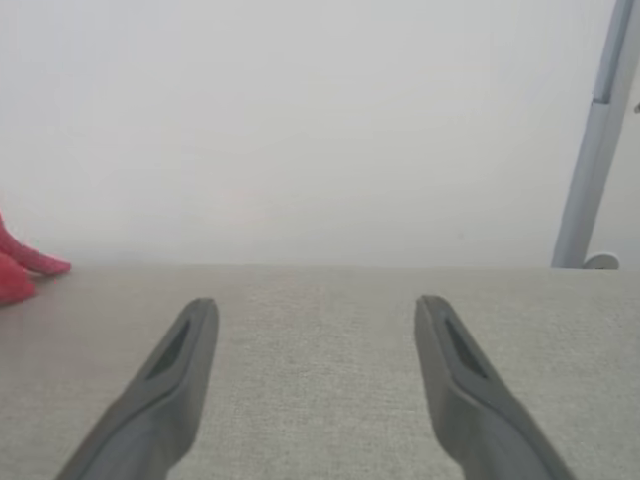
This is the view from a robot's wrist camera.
Work out whether pixel <257, 113> or pixel <580, 430> is the more distant one.
Pixel <257, 113>.
